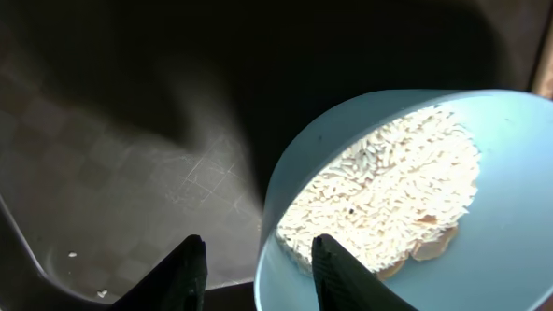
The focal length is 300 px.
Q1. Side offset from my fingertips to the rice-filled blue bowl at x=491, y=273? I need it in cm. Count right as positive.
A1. 10.1

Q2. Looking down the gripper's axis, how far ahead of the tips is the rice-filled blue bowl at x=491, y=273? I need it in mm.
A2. 20

